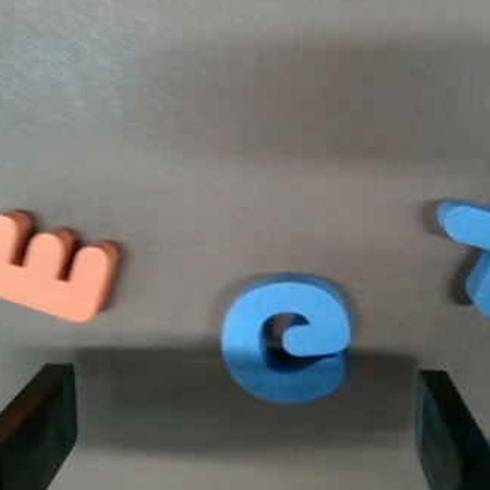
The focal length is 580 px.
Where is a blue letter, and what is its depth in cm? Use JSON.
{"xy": [303, 373], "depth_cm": 14.6}
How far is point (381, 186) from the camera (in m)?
0.145
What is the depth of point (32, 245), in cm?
14.1
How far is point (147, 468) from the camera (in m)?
0.158
